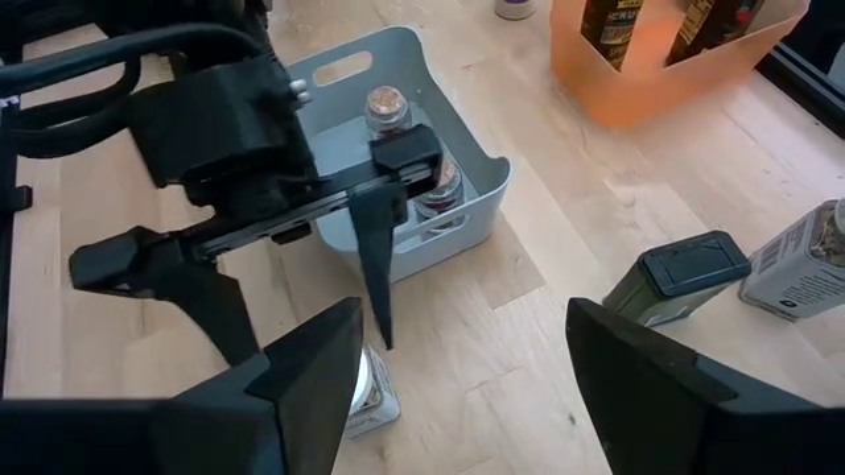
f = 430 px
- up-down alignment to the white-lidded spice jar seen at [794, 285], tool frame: 2.7 in down
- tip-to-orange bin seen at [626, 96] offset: 6.2 in right, 1.7 in up, 11.0 in forward
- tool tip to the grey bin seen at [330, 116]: 13.6 in
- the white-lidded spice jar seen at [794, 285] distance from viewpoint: 10.7 in
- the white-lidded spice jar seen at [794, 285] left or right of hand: Right
